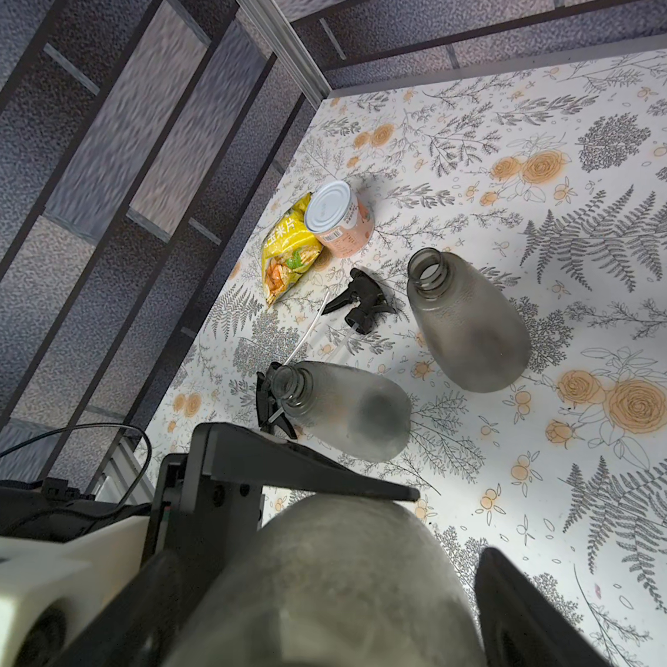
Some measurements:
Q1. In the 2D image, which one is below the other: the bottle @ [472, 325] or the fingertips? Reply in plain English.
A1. The fingertips appear below the bottle @ [472, 325] in the 2D image.

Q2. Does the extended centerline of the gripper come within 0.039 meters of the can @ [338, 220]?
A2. yes

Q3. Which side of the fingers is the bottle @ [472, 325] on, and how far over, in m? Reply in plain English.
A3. The lateral move that lines the hand up with the bottle @ [472, 325] is 0.110 meters to the right.

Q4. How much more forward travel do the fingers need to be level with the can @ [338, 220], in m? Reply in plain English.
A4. Ignoring sideways offset, the can @ [338, 220] is ahead of the fingertips along the tool axis by 0.448 meters.

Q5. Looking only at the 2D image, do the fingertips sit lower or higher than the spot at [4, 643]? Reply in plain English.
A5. In the 2D image, the fingertips appear higher than the spot at [4, 643].

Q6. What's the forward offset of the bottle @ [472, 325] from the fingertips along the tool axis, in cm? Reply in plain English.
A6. Ignoring sideways offset, the bottle @ [472, 325] is ahead of the fingertips along the tool axis by 21.0 centimeters.

